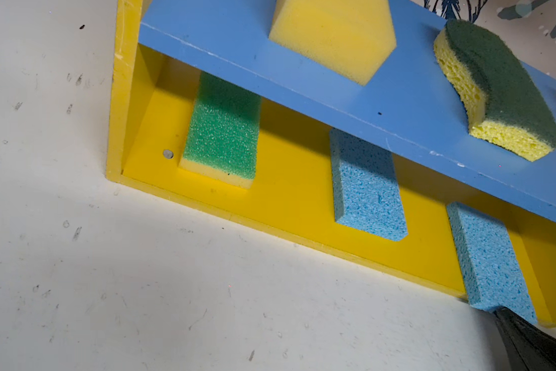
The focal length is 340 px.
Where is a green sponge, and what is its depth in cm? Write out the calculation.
Location: (223, 130)
Opposite edges: (190, 122), (257, 138)
Apparent span = sqrt((257 - 190)^2 + (138 - 122)^2) = 69 px
Physical span: about 6.4 cm
Distance = focal length * physical span / apparent span = 340 * 6.4 / 69 = 31.5 cm
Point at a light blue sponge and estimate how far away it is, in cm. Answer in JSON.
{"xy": [495, 283], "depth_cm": 35.7}
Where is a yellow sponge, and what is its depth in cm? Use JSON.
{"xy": [334, 20], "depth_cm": 19.2}
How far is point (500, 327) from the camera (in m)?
0.326
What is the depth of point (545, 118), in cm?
24.0
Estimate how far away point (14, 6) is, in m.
0.345
